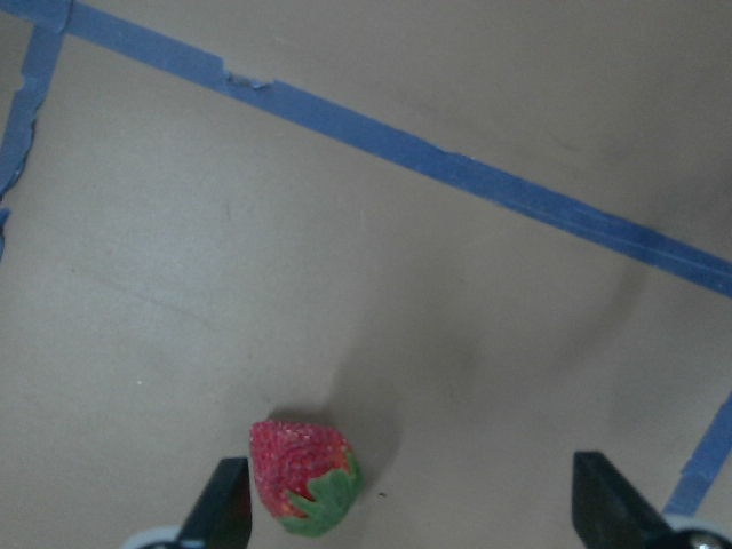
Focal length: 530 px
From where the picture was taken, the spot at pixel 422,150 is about 0.162 m away.
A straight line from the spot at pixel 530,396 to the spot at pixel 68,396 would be 0.155 m long.
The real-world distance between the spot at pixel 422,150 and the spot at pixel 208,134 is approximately 0.066 m.
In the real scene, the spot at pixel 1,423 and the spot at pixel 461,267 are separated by 0.167 m, point to point.
